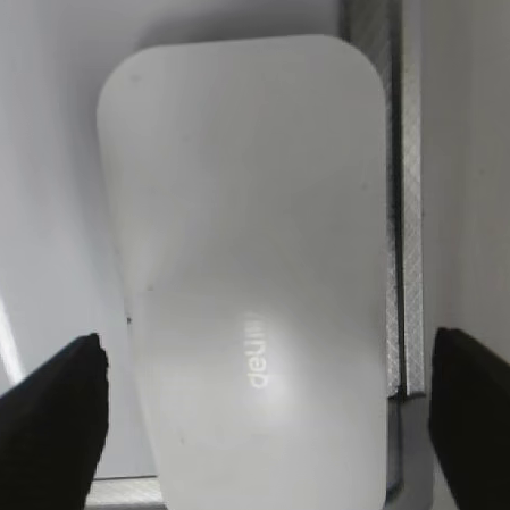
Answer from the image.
Which one is less far from the gripper tips: the white rounded-rectangular plastic eraser or the grey metal frame strip? white rounded-rectangular plastic eraser
